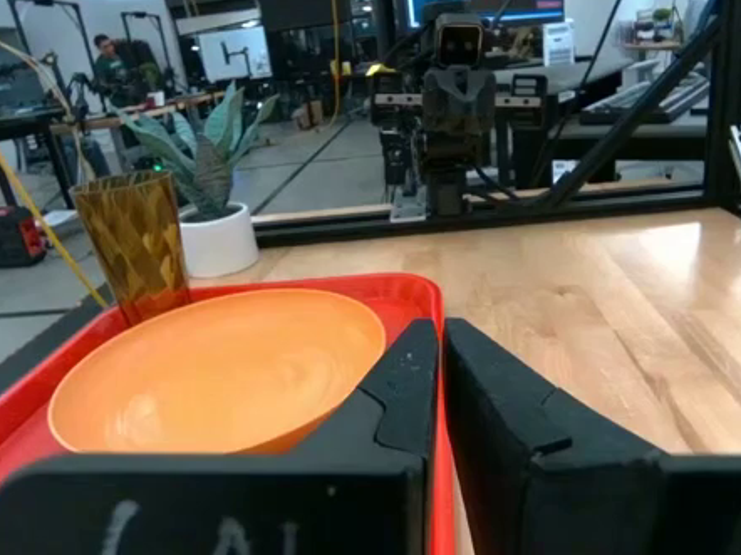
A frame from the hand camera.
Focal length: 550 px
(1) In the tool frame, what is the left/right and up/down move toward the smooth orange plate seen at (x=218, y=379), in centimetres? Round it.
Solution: Move 15 centimetres to the left and 20 centimetres down.
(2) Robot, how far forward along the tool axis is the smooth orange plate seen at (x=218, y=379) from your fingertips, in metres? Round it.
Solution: 0.30 metres or so.
